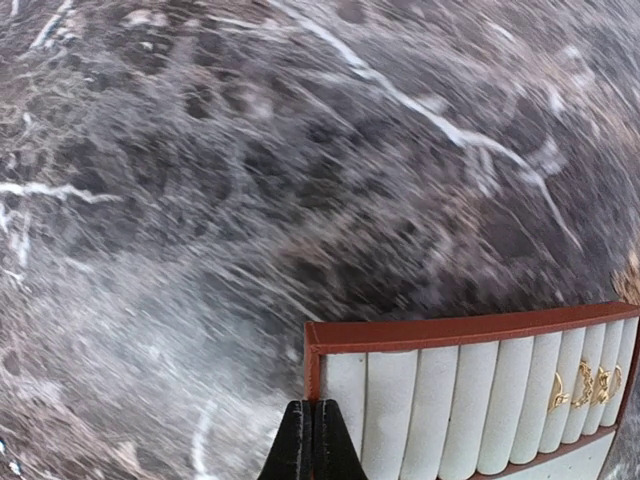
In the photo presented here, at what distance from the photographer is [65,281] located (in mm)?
134

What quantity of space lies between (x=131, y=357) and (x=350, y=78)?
0.157m

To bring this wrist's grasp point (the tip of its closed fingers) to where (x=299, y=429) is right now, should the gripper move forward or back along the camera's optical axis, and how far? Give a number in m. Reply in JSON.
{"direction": "back", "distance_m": 0.018}

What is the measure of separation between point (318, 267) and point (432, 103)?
0.087m

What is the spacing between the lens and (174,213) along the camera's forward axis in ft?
0.443

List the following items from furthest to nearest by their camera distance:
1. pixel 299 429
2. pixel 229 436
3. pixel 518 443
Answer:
pixel 229 436, pixel 518 443, pixel 299 429

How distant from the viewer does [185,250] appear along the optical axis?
135 mm

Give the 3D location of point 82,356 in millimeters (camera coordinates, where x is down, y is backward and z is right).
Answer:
(55, -133, -109)

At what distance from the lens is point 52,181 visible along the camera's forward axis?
13.6 cm

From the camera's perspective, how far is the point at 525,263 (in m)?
0.135

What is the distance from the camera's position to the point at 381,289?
134 millimetres

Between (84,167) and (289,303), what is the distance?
115 mm

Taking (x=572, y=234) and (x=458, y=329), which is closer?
(x=458, y=329)

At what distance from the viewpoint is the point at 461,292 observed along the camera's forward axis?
134 mm

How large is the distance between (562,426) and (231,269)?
156 millimetres

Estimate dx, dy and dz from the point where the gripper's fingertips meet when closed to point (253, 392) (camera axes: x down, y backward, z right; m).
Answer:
(0.011, -0.039, -0.024)

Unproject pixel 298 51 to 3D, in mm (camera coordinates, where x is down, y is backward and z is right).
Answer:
(-85, -138, -5)

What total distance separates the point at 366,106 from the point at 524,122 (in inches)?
3.13

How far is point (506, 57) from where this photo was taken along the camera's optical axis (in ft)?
0.452

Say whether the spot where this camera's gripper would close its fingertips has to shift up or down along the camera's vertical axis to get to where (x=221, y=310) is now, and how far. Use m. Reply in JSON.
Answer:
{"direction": "up", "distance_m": 0.024}

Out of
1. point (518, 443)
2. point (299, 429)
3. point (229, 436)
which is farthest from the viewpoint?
point (229, 436)

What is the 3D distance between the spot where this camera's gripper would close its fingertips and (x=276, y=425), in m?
0.050

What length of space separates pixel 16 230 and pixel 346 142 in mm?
173

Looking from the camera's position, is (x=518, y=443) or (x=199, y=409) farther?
(x=199, y=409)

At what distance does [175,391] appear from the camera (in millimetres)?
133

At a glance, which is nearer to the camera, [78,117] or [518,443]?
[518,443]

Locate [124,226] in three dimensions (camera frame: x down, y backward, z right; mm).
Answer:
(-6, -135, -81)
